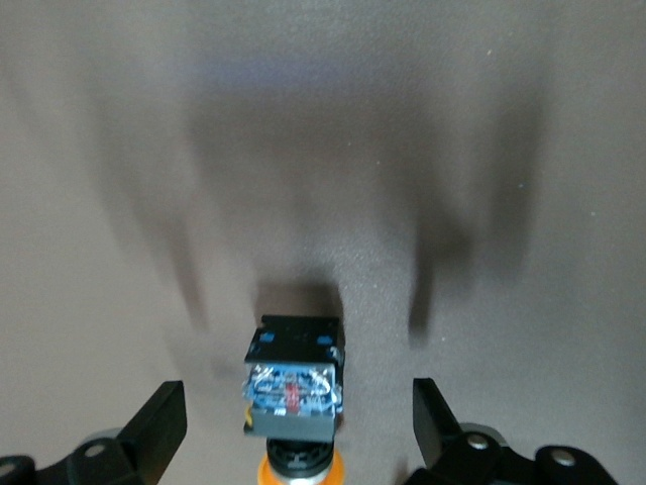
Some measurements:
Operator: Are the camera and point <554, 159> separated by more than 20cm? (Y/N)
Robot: N.
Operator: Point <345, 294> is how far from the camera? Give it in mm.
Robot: 155mm.
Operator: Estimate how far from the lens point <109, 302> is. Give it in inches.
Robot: 6.7in.
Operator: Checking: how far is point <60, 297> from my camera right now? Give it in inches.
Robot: 6.7in.
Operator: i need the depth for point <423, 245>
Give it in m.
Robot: 0.142m.
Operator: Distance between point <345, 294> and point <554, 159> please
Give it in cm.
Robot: 8.7cm.
